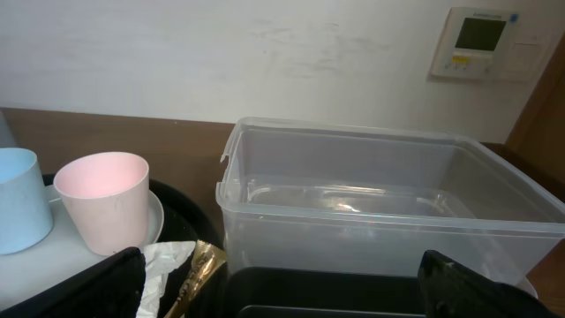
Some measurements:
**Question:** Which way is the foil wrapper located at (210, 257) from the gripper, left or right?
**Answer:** left

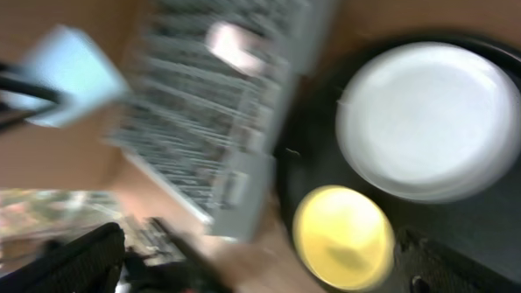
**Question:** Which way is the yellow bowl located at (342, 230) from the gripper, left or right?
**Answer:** right

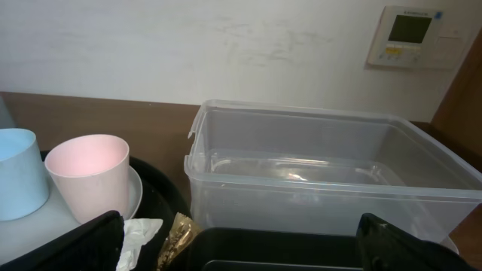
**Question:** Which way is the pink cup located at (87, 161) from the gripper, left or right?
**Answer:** left

